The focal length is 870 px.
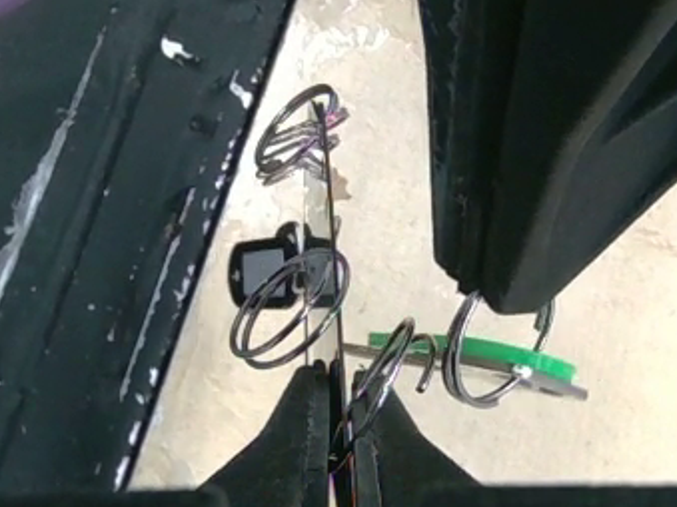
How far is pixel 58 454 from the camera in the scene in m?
0.302

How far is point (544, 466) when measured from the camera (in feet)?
1.173

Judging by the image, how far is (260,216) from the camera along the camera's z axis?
332 millimetres

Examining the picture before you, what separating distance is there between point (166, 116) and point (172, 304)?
0.070m

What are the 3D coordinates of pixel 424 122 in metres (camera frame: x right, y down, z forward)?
(0.036, -0.054, 0.356)

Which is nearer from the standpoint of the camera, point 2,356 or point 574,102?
point 574,102

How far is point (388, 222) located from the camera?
348 mm

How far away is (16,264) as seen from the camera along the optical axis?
302mm

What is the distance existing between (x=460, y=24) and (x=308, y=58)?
264 mm

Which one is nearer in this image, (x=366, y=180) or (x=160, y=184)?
(x=160, y=184)

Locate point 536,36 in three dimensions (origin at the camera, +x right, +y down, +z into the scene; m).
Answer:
(0.018, -0.020, 0.079)

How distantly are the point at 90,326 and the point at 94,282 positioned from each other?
1.5cm

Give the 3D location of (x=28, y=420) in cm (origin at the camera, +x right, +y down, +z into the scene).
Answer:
(-10.5, 5.6, 29.9)

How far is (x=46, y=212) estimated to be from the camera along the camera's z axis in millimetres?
306

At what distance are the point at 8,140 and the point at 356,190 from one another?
0.130 meters

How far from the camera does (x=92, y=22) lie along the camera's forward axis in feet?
1.037

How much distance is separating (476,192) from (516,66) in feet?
0.074

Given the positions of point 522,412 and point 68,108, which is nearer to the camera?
point 68,108

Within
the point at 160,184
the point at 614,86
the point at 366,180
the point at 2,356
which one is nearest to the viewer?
the point at 614,86

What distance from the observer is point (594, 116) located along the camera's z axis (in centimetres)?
8.0

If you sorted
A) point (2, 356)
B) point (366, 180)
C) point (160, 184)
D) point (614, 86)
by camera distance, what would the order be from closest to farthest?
1. point (614, 86)
2. point (2, 356)
3. point (160, 184)
4. point (366, 180)

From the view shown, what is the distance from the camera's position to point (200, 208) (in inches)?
12.78

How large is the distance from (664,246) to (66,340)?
25.4 centimetres
